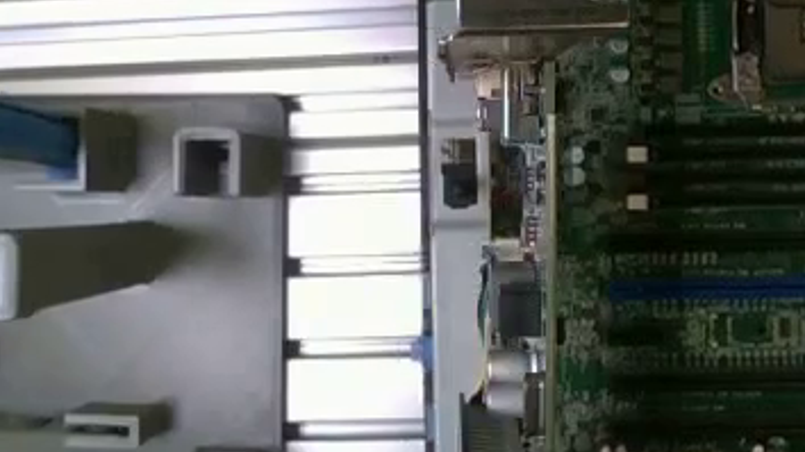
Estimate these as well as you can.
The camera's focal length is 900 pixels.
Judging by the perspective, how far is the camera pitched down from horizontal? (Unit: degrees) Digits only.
83
